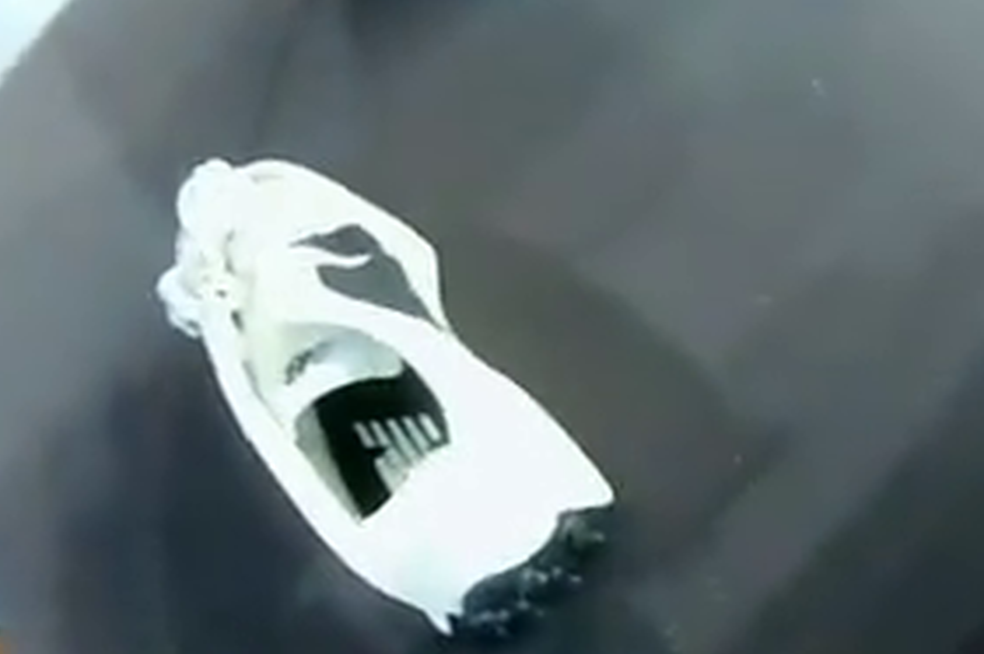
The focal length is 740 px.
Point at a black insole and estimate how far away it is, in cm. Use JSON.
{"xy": [383, 428], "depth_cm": 30.0}
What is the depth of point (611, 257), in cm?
33.5
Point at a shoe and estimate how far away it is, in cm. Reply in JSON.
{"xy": [435, 480], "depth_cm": 21.5}
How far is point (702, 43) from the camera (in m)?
0.344
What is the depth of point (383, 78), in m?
0.421
